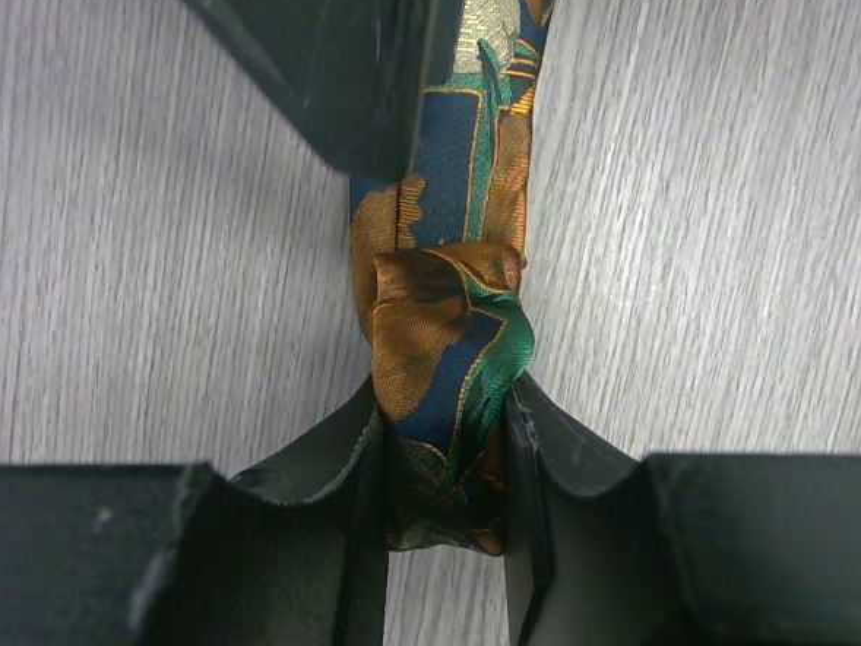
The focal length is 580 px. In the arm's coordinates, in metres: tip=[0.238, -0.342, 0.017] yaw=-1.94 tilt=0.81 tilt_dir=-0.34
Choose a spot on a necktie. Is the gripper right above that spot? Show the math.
Necktie: at (437, 236)
Going straight down, the gripper lands at: (453, 368)
Gap right in the image ≈ -0.003 m
Gap up in the image ≈ 0.033 m
Image right, in the arm's axes = (cos(yaw), sin(yaw)) = (cos(-1.94), sin(-1.94)) = (-0.361, -0.933)
Image up, in the arm's axes = (-sin(yaw), cos(yaw)) = (0.933, -0.361)
Move = gap right × image right + gap up × image up = -0.003 × (-0.361, -0.933) + 0.033 × (0.933, -0.361) = (0.032, -0.009) m
New position = tip + move = (0.238, -0.342) + (0.032, -0.009) = (0.270, -0.351) m
Length of the move = √(0.032² + (-0.009)²) = 0.033 m
Lined up (within 0.02 m)? 0.033 ≥ 0.02, so no
